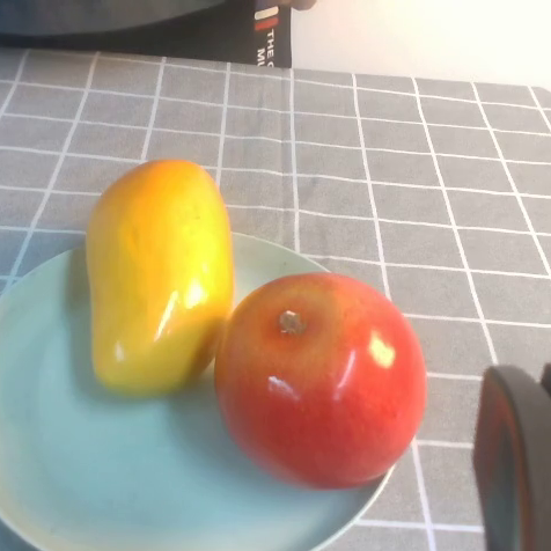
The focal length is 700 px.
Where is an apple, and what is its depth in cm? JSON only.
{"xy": [320, 377], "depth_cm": 23.9}
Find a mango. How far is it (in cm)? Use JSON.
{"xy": [160, 278], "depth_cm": 28.7}
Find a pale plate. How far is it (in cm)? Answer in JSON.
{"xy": [43, 463], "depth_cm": 27.5}
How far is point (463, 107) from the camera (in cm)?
54.2
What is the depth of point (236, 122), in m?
0.484
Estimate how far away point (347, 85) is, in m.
0.544
